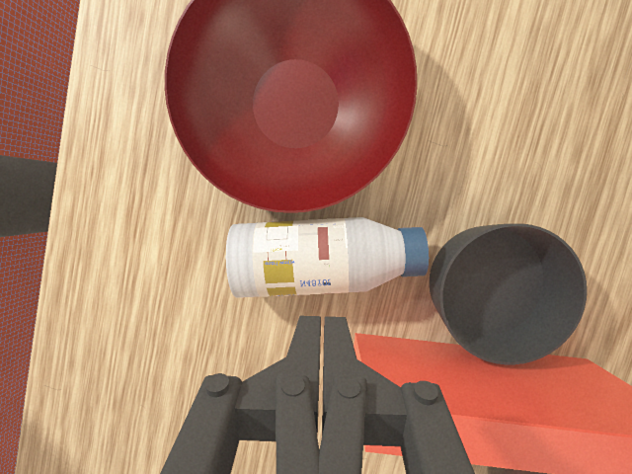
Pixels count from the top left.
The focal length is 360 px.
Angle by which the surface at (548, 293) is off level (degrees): 83°
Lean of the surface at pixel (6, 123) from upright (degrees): 0°
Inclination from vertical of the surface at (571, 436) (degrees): 90°
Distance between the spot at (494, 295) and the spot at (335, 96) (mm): 169 millimetres
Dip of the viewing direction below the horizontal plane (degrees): 84°
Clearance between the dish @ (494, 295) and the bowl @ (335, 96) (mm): 63 millimetres
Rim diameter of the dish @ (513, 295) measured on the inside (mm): 81 millimetres
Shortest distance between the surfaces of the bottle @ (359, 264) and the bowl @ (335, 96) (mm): 9 millimetres
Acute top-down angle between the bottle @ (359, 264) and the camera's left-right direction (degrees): 3°
